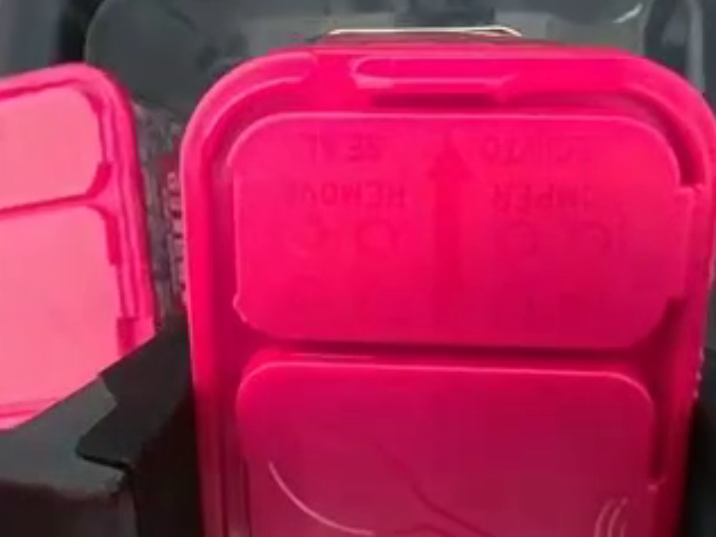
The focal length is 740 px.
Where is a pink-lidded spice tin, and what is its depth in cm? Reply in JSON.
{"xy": [452, 329], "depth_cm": 6.7}
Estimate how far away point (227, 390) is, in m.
0.072
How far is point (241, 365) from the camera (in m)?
0.071
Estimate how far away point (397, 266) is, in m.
0.067
